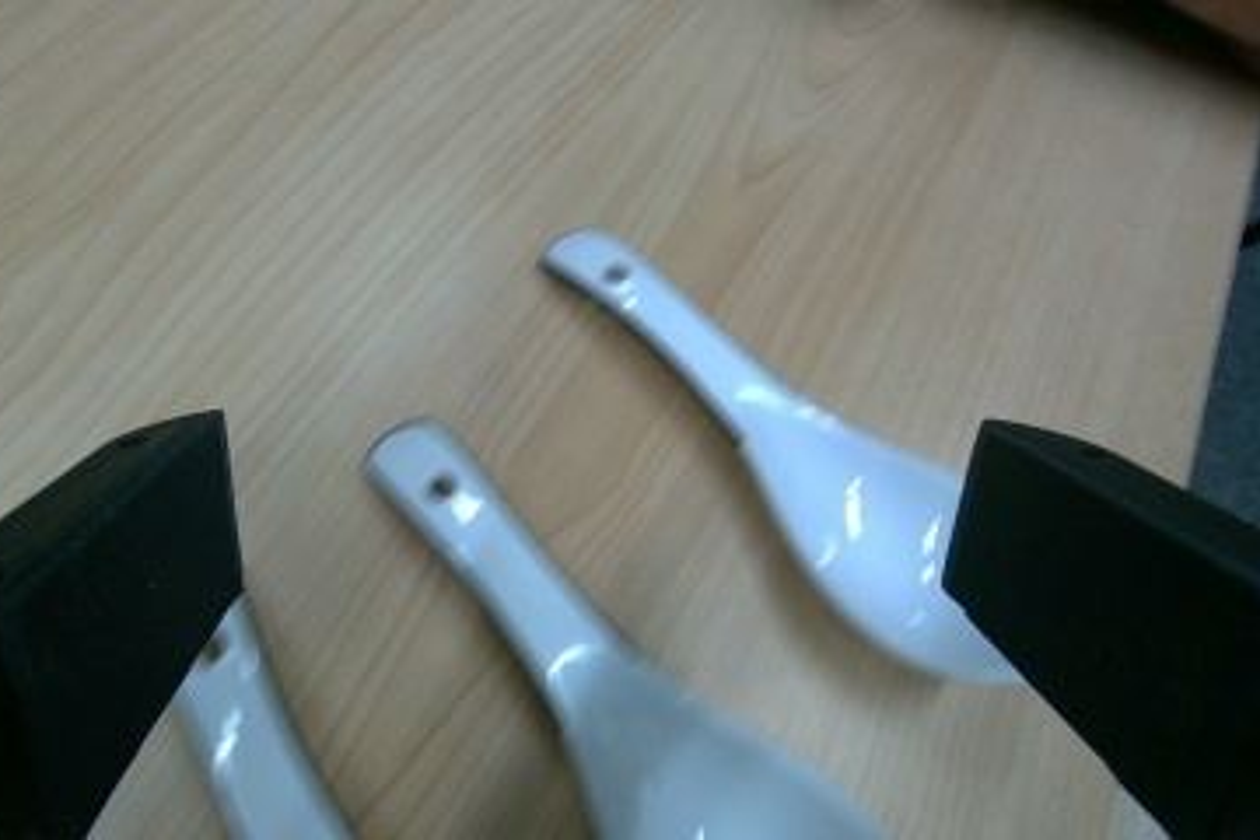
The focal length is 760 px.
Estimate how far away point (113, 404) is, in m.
0.167
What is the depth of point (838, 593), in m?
0.150
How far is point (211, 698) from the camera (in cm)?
13.3
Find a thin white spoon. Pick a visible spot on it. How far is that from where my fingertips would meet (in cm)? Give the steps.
Where the fingertips would meet: at (586, 471), depth ≈ 11.4 cm
Thin white spoon: at (278, 806), depth ≈ 12.6 cm
Ahead = object depth - fingertip depth = 12.6 - 11.4 = 1.2 cm
Right of the fingertips ≈ -5.0 cm
Down from the fingertips ≈ 5.7 cm
Distance = √(ahead² + right² + down²) = √(1.2² + (-5.0)² + 5.7²) = 7.7 cm
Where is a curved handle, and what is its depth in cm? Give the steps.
Position in the image: (589, 260)
Edges: (659, 352), (699, 308)
Size in pixels = √((699 - 659)² + (352 - 308)²) = 59 px
Real size ≈ 1.4 cm
Depth = focal length · real size / size in pixels = 760 · 1.4 / 59 = 18.0 cm
